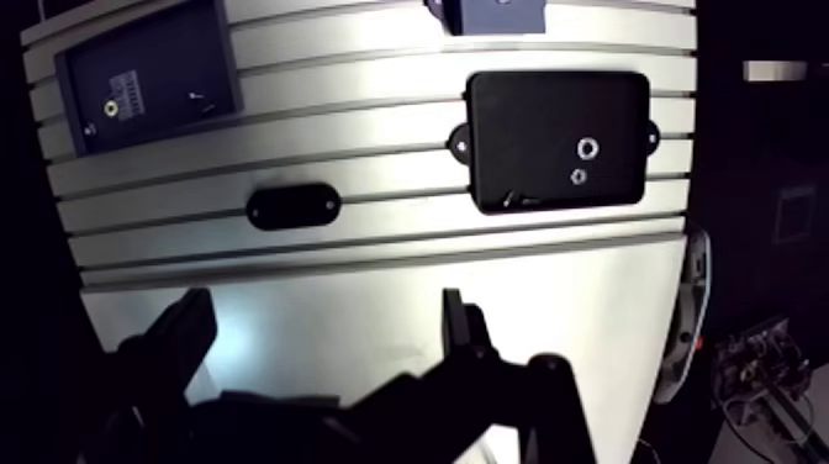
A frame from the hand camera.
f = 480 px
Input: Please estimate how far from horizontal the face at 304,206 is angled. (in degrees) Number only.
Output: 17
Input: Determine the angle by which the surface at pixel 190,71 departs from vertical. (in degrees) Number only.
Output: 88
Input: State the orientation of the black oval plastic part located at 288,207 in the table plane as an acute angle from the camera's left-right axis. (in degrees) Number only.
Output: 4
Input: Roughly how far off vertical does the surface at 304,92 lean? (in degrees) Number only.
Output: 90
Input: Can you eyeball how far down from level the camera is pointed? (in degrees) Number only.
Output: 69
